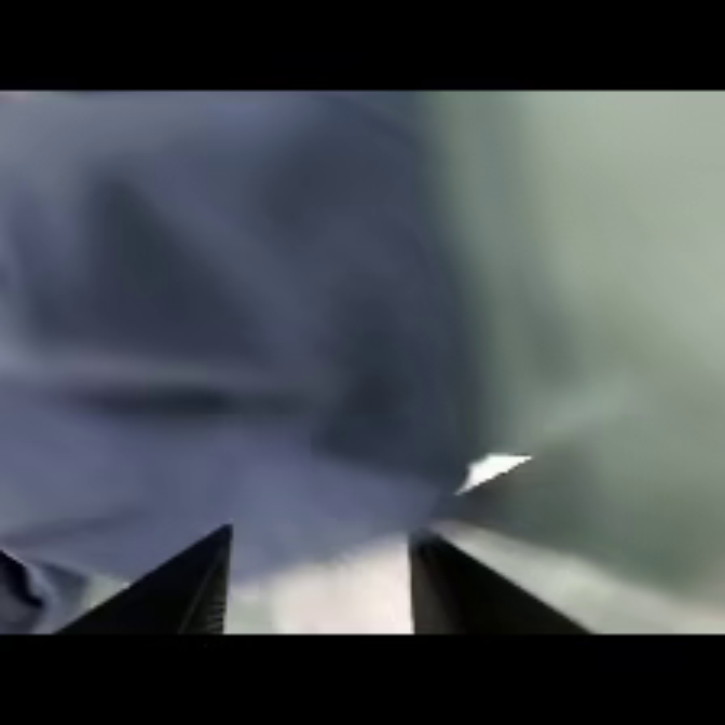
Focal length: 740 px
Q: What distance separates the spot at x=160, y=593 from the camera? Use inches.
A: 5.8 inches
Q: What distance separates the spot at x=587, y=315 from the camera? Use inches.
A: 4.8 inches
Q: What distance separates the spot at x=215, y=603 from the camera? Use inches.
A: 6.8 inches
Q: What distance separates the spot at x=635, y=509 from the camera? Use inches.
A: 5.3 inches
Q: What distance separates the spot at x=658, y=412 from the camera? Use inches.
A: 4.8 inches
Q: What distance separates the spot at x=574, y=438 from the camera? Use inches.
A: 5.3 inches
